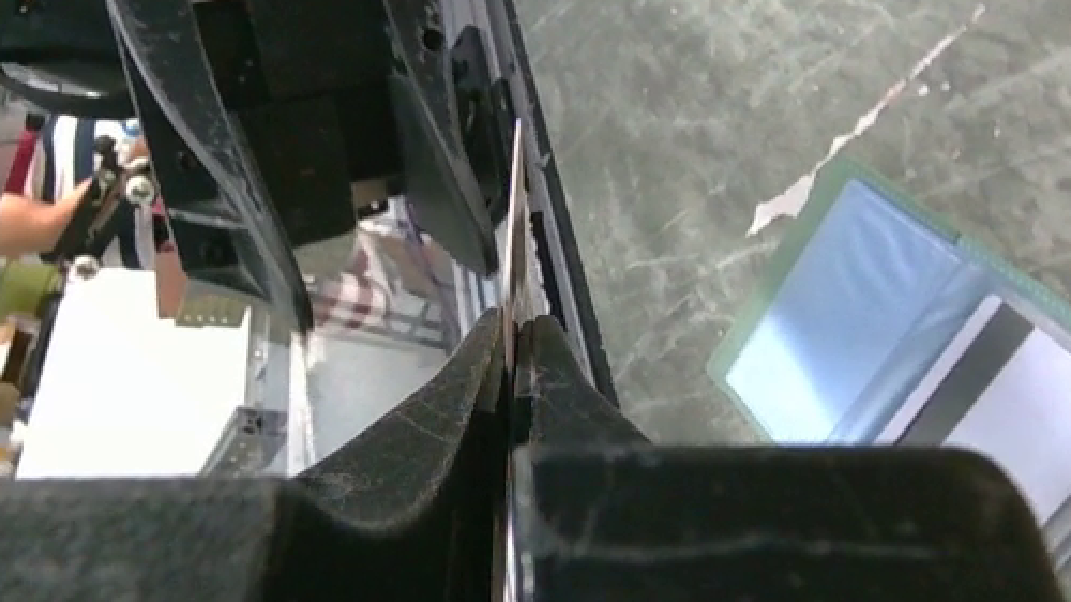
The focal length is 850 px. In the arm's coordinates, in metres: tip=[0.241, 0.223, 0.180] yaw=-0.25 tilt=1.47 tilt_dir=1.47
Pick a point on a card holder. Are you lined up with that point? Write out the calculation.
Card holder: pixel (872, 283)
Spot straight below the gripper: (1011, 445)
Error right in the picture ≈ -0.036 m
Error up in the picture ≈ 0.063 m
Picture right, in the arm's axes = (cos(yaw), sin(yaw)) = (cos(-0.25), sin(-0.25)) = (0.969, -0.247)
Picture up, in the arm's axes = (-sin(yaw), cos(yaw)) = (0.247, 0.969)
Move = error right × picture right + error up × picture up = -0.036 × (0.969, -0.247) + 0.063 × (0.247, 0.969) = (-0.019, 0.070) m
New position = tip + move = (0.241, 0.223) + (-0.019, 0.070) = (0.222, 0.293) m
Length of the move = √((-0.019)² + 0.070²) = 0.073 m
Lined up (within 0.02 m)? 0.073 ≥ 0.02, so no
